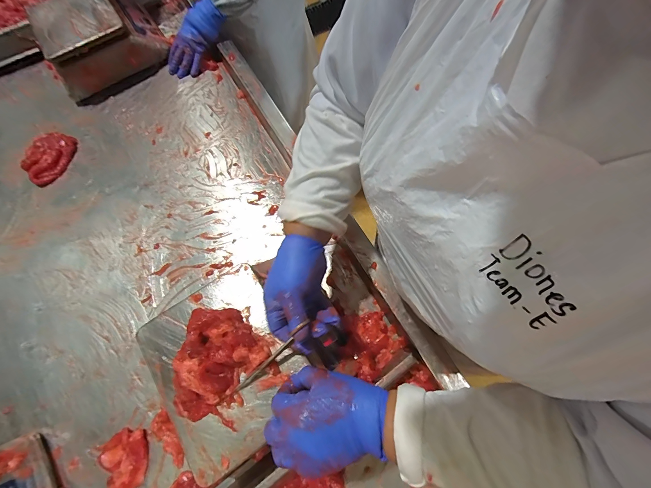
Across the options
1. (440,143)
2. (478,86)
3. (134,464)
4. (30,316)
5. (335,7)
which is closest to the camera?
(478,86)

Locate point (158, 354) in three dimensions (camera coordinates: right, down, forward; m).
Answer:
(-0.233, 0.154, 0.401)

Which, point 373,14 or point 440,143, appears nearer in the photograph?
point 440,143

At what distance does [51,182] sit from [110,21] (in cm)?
39.1

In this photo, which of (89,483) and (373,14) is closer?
(373,14)

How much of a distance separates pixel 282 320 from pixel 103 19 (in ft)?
2.681

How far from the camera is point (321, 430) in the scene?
0.291 meters

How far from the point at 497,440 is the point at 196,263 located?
54.5 centimetres

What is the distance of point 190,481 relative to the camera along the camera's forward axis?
0.452 m

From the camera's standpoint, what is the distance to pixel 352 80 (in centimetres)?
32.6

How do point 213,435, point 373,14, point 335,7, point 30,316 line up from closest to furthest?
point 373,14 → point 213,435 → point 30,316 → point 335,7

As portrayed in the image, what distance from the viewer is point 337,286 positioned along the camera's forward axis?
21.60 inches

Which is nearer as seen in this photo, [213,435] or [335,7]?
[213,435]

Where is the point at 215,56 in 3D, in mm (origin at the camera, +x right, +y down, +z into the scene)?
(-289, -492, 752)

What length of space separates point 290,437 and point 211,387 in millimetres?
128

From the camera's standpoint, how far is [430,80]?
0.693 feet

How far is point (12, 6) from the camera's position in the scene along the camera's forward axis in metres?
0.815

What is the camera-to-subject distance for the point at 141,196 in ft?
2.121

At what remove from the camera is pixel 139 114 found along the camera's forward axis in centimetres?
71.7

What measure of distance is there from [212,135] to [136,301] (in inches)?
15.83

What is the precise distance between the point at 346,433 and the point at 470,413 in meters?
0.122

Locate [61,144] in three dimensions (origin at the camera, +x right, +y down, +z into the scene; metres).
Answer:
(-0.621, -0.235, 0.676)

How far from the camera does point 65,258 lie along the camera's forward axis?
59.7cm
